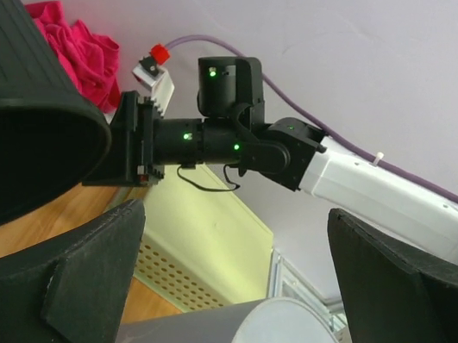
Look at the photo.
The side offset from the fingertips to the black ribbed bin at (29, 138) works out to 5.3 in to the left.
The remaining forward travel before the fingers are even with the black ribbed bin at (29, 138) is 2.8 in.
